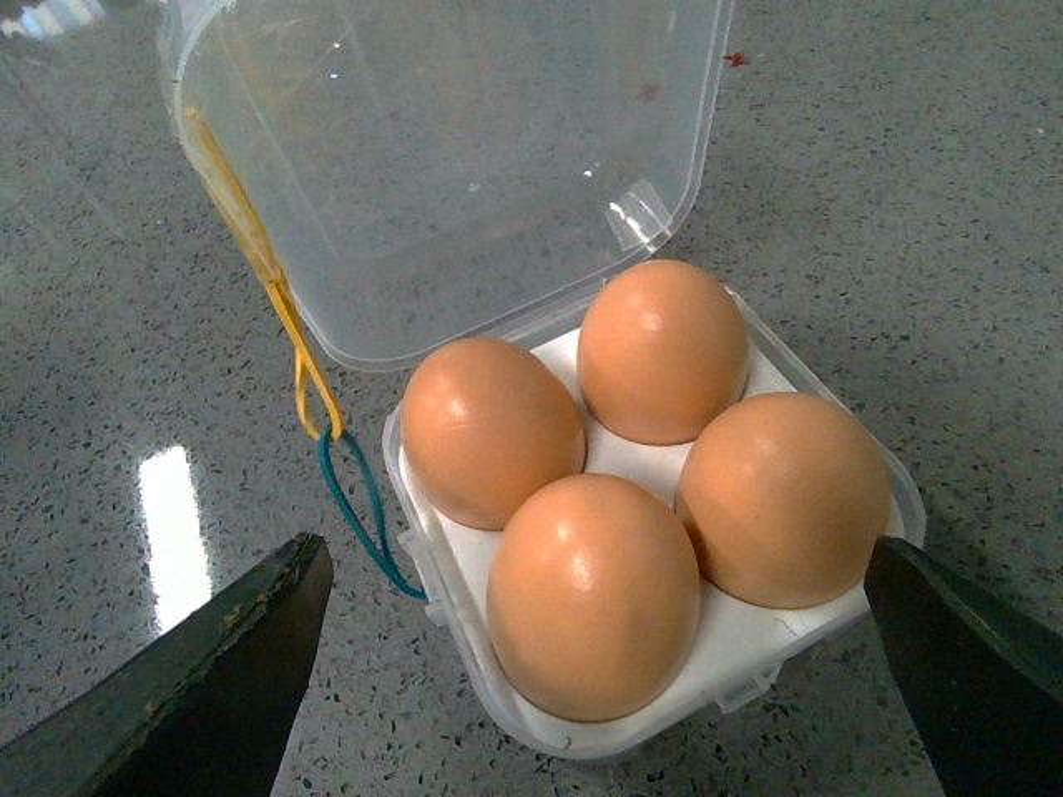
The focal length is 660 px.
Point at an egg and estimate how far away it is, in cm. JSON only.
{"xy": [597, 588], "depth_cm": 11.2}
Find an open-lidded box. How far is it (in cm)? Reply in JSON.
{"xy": [756, 650], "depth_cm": 12.4}
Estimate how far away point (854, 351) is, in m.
0.20
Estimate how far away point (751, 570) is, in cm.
12.3
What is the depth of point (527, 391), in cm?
14.1
